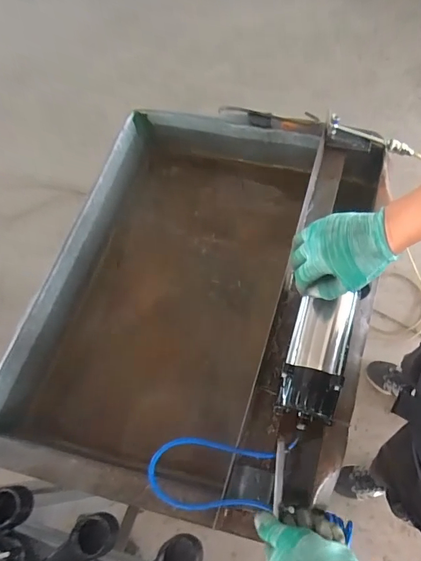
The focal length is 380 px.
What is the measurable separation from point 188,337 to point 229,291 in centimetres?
13.3

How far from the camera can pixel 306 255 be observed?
1.591ft

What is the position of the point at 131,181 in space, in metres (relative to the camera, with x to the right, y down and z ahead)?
(-0.152, -0.204, 0.922)

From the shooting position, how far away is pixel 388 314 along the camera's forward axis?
1.316 meters

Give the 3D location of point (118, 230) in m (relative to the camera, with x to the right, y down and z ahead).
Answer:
(-0.177, -0.096, 0.889)

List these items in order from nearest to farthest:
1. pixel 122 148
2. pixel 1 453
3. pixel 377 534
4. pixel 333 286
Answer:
pixel 333 286, pixel 1 453, pixel 122 148, pixel 377 534

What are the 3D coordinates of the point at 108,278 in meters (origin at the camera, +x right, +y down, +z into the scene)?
(-0.191, 0.006, 0.839)

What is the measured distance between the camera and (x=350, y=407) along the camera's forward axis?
53.9 cm

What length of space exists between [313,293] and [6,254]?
1694 mm

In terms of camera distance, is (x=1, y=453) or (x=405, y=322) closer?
(x=1, y=453)

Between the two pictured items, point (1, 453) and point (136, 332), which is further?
point (136, 332)

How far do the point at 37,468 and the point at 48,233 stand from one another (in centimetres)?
141.0

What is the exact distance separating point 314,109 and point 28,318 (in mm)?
1508

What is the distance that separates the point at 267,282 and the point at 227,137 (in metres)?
0.334

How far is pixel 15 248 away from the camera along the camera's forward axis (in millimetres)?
1891

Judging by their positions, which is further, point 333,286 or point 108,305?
point 108,305

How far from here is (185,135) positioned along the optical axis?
0.936 meters

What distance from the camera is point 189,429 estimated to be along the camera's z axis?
802 millimetres

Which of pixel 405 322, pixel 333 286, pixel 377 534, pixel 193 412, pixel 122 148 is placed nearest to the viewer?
pixel 333 286

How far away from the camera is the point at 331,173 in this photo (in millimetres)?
734

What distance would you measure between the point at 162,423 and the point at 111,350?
18.5 cm

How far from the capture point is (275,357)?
1.930 feet

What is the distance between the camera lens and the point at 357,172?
79.9cm
